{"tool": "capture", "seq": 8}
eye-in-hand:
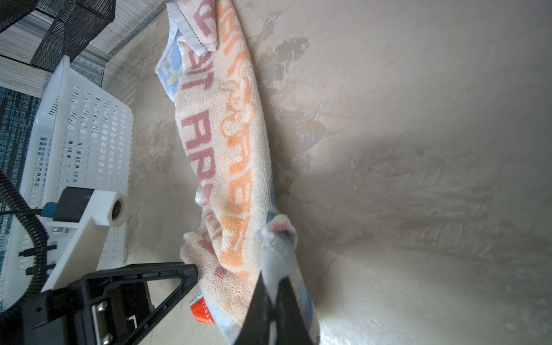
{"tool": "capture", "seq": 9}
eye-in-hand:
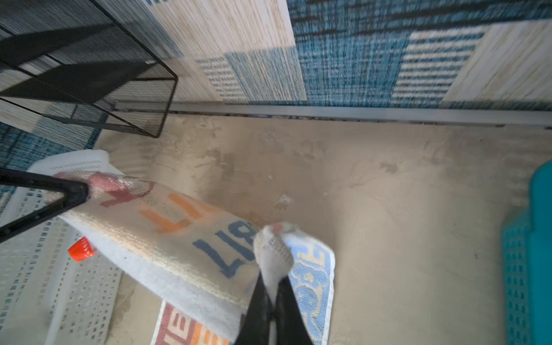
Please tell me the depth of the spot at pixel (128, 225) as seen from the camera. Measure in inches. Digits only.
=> 5.7
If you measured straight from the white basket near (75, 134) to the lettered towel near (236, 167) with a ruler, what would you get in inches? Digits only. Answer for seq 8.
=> 10.7
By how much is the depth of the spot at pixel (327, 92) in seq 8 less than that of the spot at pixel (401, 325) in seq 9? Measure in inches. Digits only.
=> 2.5
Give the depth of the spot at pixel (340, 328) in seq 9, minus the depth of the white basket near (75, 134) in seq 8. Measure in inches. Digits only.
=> -1.5
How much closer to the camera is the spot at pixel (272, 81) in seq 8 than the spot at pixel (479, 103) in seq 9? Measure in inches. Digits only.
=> 3.3
